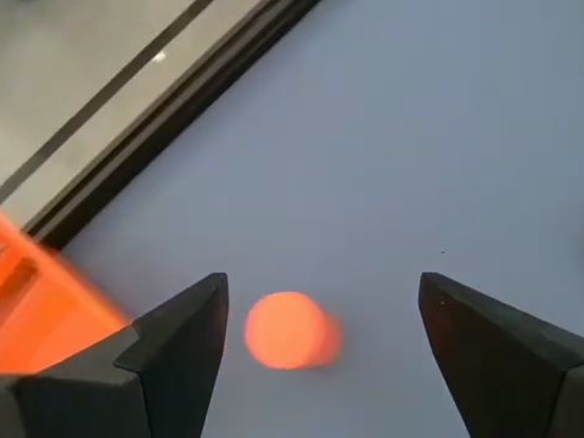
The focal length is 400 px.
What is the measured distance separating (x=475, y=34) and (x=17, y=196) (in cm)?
163.4

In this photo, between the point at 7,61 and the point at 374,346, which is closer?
the point at 374,346

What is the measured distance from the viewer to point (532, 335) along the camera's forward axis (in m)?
0.07

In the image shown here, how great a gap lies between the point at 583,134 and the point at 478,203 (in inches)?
2.61

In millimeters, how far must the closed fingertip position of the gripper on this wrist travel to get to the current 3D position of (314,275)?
107

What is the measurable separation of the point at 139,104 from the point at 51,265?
1389 mm

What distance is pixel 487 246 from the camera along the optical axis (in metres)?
0.20

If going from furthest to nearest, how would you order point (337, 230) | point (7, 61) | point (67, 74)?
point (7, 61) → point (67, 74) → point (337, 230)

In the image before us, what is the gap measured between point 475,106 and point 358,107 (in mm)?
67

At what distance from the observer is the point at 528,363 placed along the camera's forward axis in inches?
2.50

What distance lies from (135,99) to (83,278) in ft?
4.48

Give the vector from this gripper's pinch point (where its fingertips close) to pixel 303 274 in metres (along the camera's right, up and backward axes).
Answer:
(-0.003, -0.010, -0.108)

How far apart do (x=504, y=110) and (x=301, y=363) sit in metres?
0.18

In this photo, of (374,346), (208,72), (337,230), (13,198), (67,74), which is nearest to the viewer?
(374,346)

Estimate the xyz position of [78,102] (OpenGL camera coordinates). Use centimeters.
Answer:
(-83.6, 45.5, -153.0)

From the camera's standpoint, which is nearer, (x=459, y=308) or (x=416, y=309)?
(x=459, y=308)

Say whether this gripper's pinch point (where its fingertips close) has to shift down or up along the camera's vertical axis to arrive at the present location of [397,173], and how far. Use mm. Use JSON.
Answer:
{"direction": "up", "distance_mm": 46}

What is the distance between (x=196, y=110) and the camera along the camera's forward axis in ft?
0.86

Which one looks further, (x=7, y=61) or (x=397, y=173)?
(x=7, y=61)

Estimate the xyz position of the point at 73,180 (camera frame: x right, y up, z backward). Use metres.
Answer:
(-0.142, 0.025, -0.255)

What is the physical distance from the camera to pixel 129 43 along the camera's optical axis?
1.57 metres

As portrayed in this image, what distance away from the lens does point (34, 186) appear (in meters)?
1.42

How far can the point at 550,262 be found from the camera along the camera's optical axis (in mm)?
191

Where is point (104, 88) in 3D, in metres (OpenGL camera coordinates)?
(-0.731, 0.509, -1.523)

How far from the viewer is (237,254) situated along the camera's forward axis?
230mm

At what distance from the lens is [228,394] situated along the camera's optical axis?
0.674 feet

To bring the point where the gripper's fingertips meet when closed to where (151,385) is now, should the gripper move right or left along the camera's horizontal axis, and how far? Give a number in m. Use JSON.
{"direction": "left", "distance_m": 0.031}
